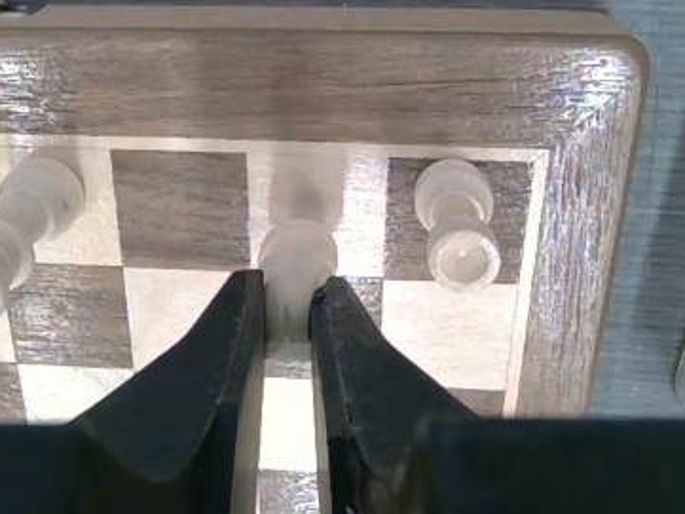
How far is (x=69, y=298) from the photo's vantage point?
19.7 centimetres

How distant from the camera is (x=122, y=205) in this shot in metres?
0.18

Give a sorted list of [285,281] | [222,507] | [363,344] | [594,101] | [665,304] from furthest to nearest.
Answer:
[665,304]
[594,101]
[285,281]
[363,344]
[222,507]

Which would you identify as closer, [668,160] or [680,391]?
[668,160]

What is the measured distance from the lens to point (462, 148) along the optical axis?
0.17 meters

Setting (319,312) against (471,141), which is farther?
(471,141)

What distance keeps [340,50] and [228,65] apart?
24 mm

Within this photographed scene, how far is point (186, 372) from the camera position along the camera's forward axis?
96 millimetres

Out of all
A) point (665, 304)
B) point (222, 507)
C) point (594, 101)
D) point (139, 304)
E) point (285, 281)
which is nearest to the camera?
point (222, 507)

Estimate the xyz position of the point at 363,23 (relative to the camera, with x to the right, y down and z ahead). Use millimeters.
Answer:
(4, -50, 171)

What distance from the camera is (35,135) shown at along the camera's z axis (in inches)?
6.96

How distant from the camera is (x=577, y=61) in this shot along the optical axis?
0.17 m

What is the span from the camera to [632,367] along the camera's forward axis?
0.758 feet

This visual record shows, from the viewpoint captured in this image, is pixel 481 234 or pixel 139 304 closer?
pixel 481 234

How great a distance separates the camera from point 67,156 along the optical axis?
17.9 centimetres

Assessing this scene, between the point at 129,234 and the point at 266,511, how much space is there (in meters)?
0.09

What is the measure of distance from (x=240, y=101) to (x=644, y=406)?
0.14 metres

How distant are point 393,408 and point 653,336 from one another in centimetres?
16.1

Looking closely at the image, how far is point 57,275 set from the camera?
0.19 metres

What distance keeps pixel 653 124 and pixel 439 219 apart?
72 mm

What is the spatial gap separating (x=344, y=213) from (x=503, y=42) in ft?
0.16

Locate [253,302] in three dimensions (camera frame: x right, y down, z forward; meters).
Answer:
(-0.014, 0.007, 0.128)

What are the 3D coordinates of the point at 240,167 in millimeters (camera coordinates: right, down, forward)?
(-23, -20, 179)
